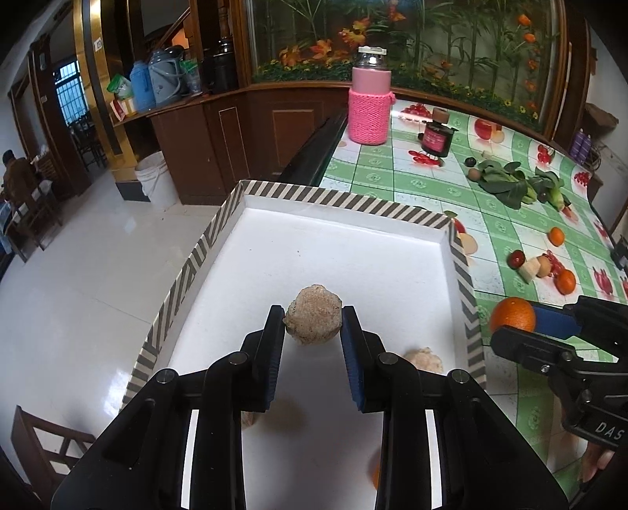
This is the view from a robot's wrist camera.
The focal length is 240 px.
Checking the red fruit against the rough beige ball, the farther from the camera turns out to be the red fruit.
A gripper closing on the rough beige ball needs an opening of about 0.027 meters.
The Euclidean distance from the red fruit at (x=516, y=258) to the rough beige ball at (x=313, y=320) measures 0.258 meters.
